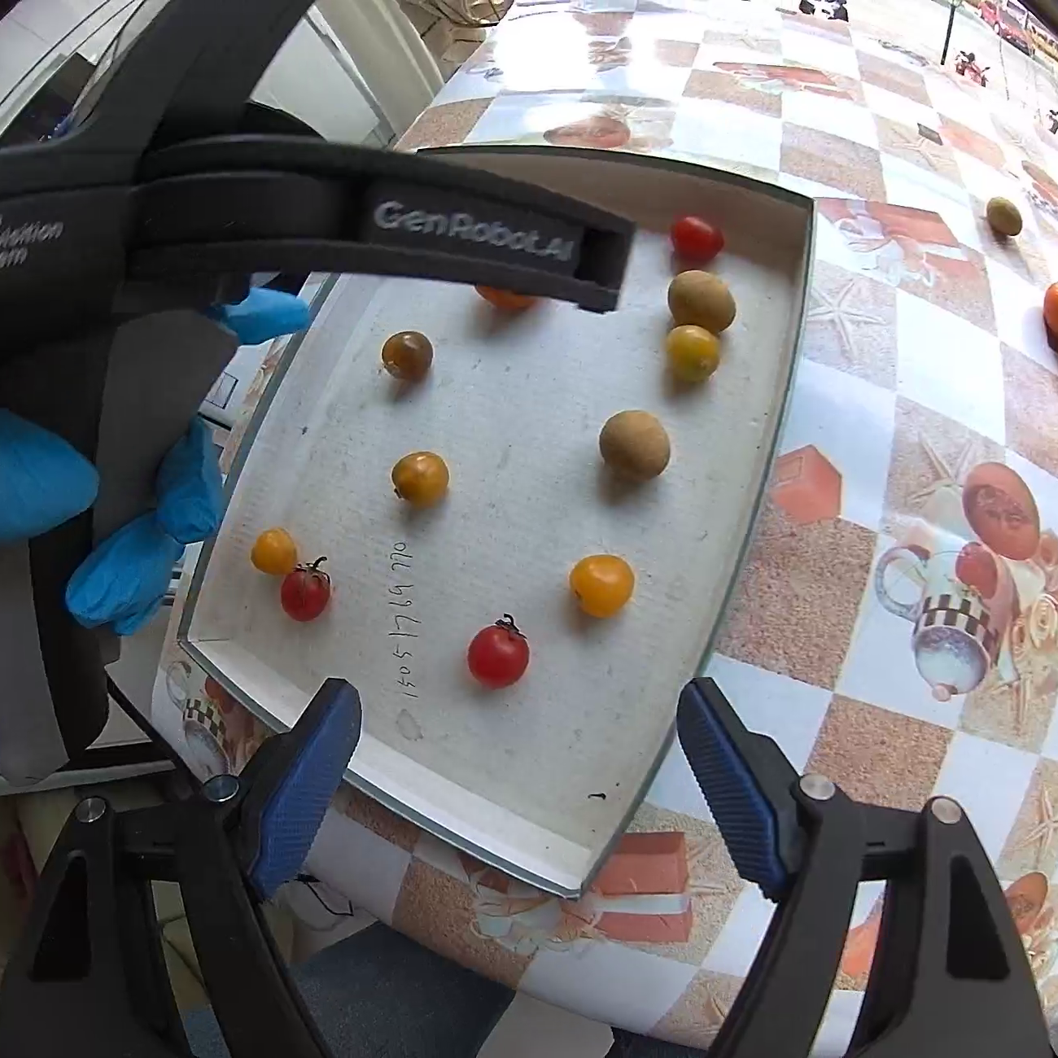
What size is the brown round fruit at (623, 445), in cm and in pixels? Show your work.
Real span ≈ 2.5 cm
Edge pixels: (599, 445), (670, 445)
Span in pixels = 670 − 599 = 71 px
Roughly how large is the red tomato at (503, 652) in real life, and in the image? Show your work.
Real span ≈ 2.3 cm
Edge pixels: (471, 673), (525, 638)
Span in pixels = √((525 − 471)² + (673 − 638)²) = 64 px
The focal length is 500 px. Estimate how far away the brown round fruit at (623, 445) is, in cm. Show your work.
Depth = focal length × real span ÷ span in pixels = 500 × 2.5 ÷ 71 = 17.6 cm
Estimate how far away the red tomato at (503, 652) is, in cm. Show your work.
Depth = focal length × real span ÷ span in pixels = 500 × 2.3 ÷ 64 = 18.0 cm
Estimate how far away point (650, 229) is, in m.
0.196
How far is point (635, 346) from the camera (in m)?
0.190
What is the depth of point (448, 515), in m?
0.200
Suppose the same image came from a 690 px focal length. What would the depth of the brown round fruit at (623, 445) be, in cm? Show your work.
Depth = focal length × real span ÷ span in pixels = 690 × 2.5 ÷ 71 = 24.3 cm
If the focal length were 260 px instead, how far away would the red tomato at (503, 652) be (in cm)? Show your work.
Depth = focal length × real span ÷ span in pixels = 260 × 2.3 ÷ 64 = 9.3 cm
